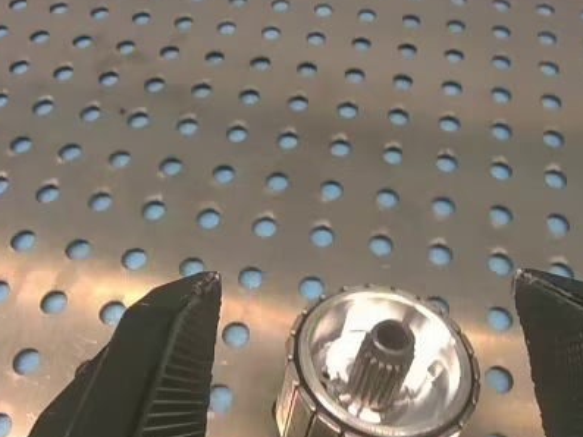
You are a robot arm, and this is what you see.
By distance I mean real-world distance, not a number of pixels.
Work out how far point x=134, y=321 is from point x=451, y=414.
82 mm.
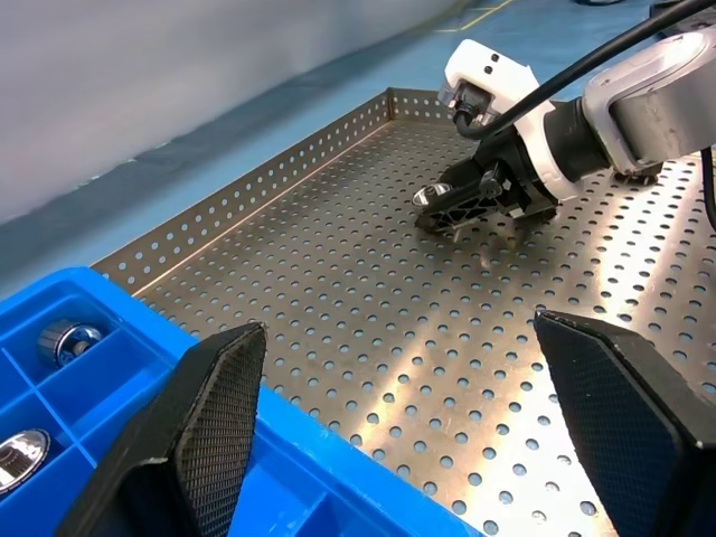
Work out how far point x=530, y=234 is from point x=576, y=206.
54 mm.
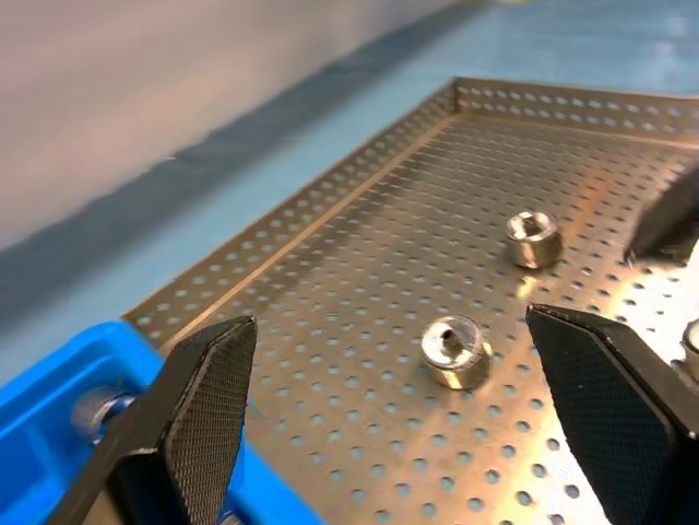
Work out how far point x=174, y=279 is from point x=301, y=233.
110 mm.
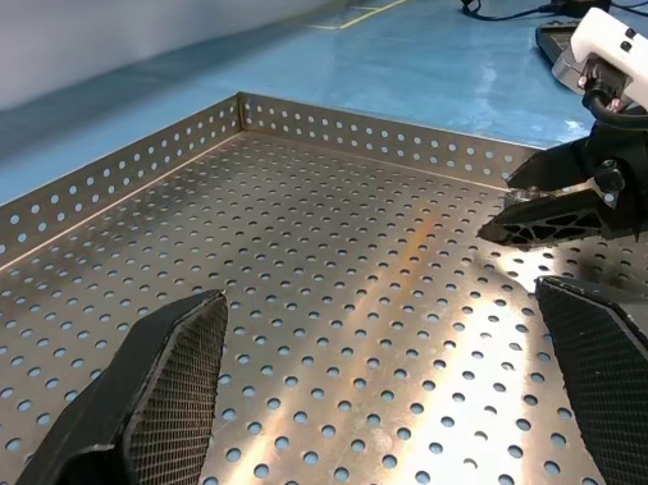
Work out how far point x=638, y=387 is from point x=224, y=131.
438 mm.
